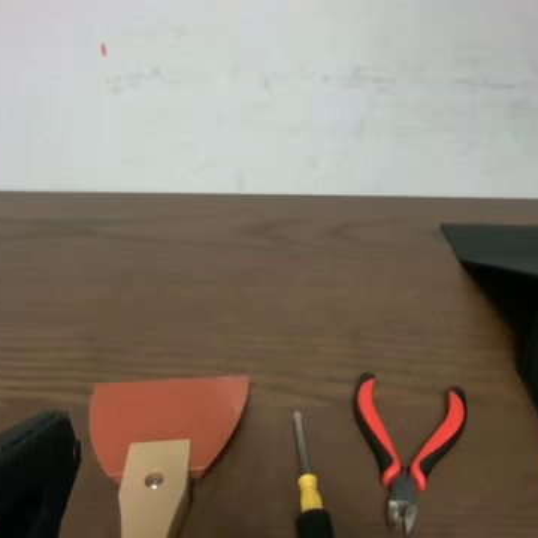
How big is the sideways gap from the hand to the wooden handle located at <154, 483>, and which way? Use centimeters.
8.6 centimeters to the left.
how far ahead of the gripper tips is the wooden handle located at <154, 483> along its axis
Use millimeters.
110 millimeters.
